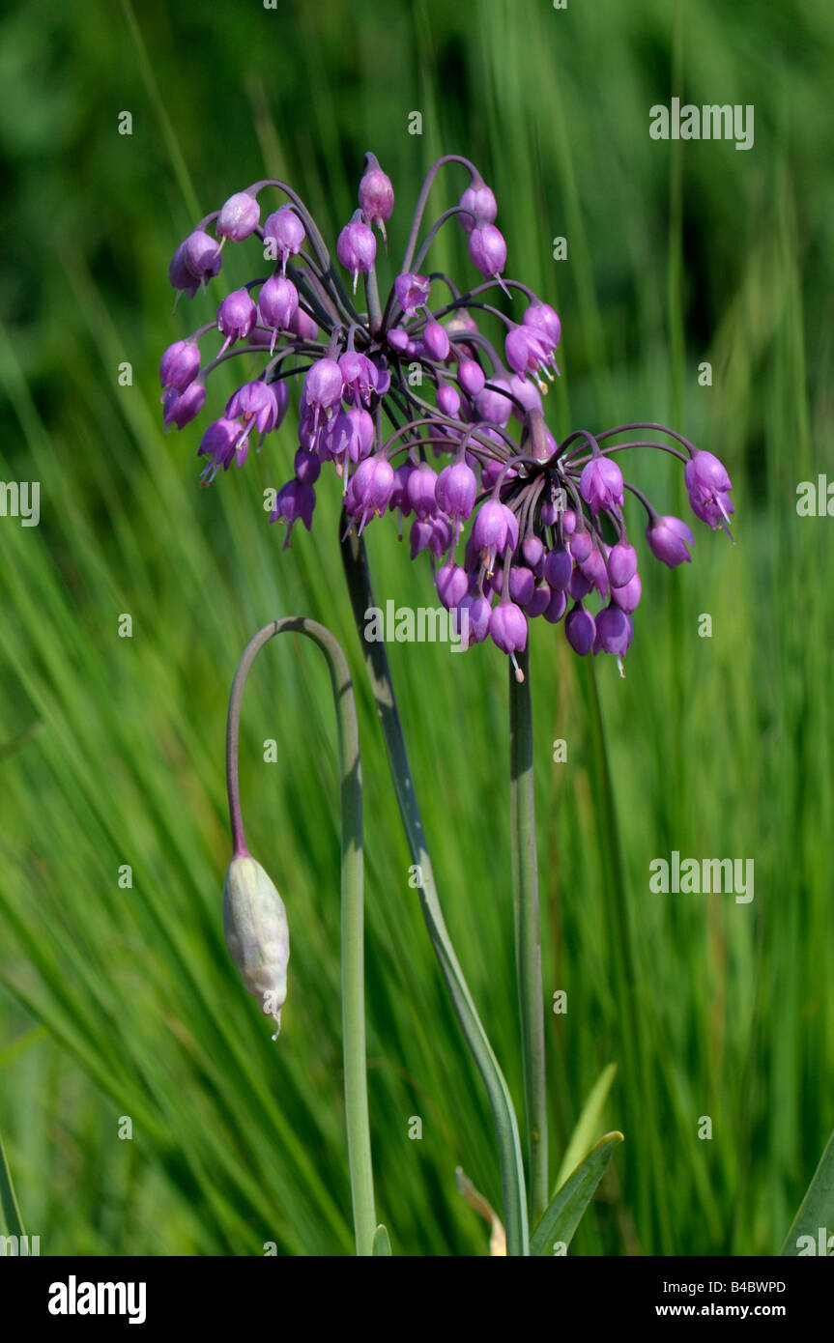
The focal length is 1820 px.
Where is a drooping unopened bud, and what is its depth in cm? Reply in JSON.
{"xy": [257, 933], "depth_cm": 29.4}
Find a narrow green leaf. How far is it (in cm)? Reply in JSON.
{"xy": [586, 1126], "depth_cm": 35.2}
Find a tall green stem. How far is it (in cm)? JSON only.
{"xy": [431, 905], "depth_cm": 30.4}
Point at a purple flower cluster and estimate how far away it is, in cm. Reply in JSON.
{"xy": [430, 416], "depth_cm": 30.5}
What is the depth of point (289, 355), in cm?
30.7
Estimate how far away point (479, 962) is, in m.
0.44
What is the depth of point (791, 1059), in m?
0.43
